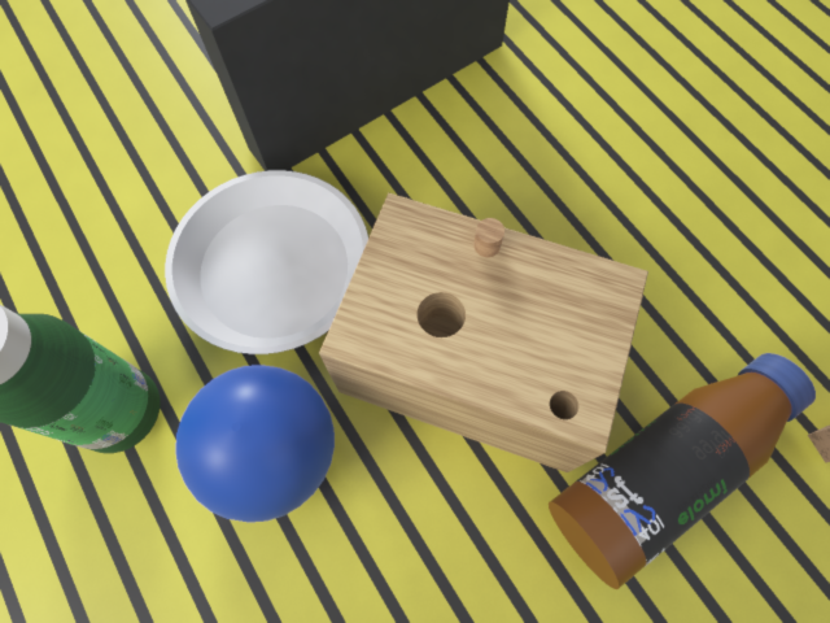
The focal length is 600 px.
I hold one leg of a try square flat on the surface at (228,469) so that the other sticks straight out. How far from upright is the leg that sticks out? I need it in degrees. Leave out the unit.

27

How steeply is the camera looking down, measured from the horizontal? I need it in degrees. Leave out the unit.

68

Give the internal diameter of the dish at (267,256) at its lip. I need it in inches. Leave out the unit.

3.9

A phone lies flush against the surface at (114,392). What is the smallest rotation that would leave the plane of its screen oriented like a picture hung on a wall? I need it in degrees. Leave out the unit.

0

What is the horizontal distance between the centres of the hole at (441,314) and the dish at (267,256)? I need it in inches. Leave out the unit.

4.0

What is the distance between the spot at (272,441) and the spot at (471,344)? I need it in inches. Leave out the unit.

3.4

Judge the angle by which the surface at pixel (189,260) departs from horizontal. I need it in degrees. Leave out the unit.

55

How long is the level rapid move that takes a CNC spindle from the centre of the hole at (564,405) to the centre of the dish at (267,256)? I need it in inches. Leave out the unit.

6.4

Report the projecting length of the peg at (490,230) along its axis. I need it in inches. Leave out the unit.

0.5

